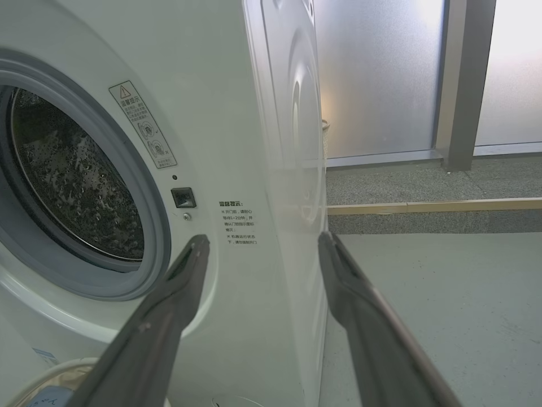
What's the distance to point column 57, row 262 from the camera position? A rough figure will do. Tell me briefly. 43cm.
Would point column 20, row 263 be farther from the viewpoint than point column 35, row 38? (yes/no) Yes
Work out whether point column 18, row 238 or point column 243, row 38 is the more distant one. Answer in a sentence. I think point column 18, row 238.
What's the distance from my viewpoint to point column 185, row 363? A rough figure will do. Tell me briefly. About 40cm from the camera.
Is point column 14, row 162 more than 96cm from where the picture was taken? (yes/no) No
